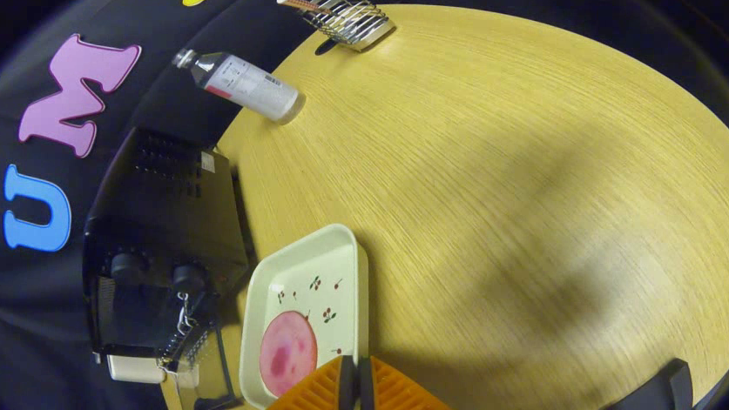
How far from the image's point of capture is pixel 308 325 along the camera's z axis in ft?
0.632

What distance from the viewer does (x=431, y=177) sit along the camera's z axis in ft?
0.656

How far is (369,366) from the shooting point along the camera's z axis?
0.380 ft

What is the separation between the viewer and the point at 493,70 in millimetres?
196

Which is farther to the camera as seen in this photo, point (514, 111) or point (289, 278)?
point (289, 278)

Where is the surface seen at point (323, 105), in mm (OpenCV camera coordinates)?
(-49, -143, 333)

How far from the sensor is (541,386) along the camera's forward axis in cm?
10.0

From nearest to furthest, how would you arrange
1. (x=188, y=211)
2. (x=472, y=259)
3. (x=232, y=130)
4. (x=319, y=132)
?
(x=472, y=259) → (x=188, y=211) → (x=319, y=132) → (x=232, y=130)

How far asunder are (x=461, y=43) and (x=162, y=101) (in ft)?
2.159

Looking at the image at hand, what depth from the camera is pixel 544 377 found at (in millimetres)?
102

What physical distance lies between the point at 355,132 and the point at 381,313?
19.1 centimetres

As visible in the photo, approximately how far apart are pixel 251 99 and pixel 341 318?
315 mm

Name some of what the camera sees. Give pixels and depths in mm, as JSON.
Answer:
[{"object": "tray", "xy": [339, 249], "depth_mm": 211}]

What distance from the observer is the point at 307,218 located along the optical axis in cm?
27.5

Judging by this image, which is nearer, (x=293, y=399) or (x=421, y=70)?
(x=293, y=399)

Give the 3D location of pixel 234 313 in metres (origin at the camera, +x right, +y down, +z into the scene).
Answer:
(-0.163, 0.151, 0.305)

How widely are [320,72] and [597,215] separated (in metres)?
0.396

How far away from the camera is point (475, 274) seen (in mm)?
155
